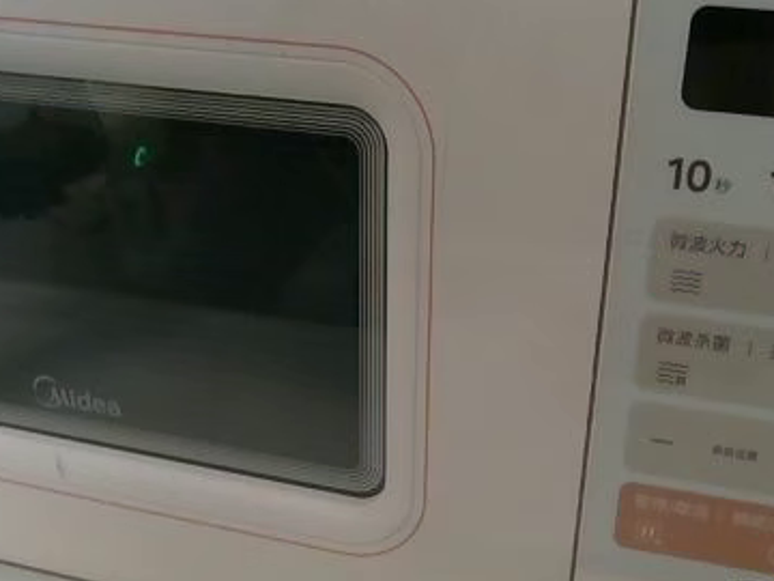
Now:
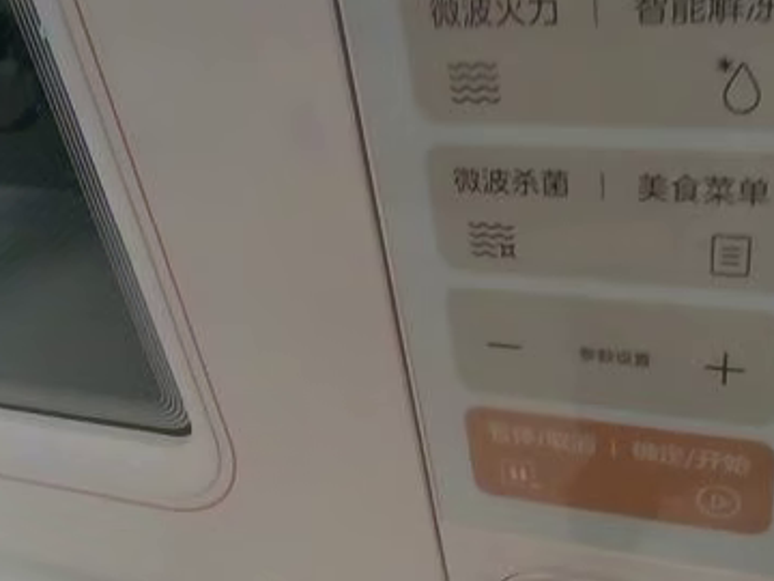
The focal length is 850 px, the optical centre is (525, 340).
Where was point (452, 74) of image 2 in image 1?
[673, 275]
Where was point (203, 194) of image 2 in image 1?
[472, 324]
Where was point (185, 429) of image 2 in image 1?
[372, 492]
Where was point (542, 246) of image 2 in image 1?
[704, 380]
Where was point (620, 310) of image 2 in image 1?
[744, 423]
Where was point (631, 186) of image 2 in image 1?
[767, 349]
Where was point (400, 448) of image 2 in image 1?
[563, 510]
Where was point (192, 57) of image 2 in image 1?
[500, 242]
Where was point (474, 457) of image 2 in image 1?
[617, 518]
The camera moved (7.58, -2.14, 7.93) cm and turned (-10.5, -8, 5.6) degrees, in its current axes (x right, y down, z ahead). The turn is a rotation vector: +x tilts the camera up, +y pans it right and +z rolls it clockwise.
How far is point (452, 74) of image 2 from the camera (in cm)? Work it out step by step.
Same point in image 1: (673, 275)
Lens distortion: small
With the camera's turn undone = (673, 275) rotated by (10.5, 8, -5.6) degrees = (791, 88)
Shift in x = 791 - 452 = 339 px
Pixels from centre = 791 - 525 = 266 px
Depth = (focal length × move right - pixels from centre × move ahead) / shift = (850 × 7.58 - 266 × 7.93) / 339 = (6443 - 2109.38) / 339 = 4333.62 / 339 = 12.8 cm
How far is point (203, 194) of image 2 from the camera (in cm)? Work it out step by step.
Same point in image 1: (472, 324)
Lens distortion: small
With the camera's turn undone = (472, 324) rotated by (10.5, 8, -5.6) degrees = (582, 165)
Shift in x = 582 - 203 = 379 px
Pixels from centre = 582 - 525 = 57 px
Depth = (focal length × move right - pixels from centre × move ahead) / shift = (850 × 7.58 - 57 × 7.93) / 379 = (6443 - 452.01) / 379 = 5990.99 / 379 = 15.8 cm
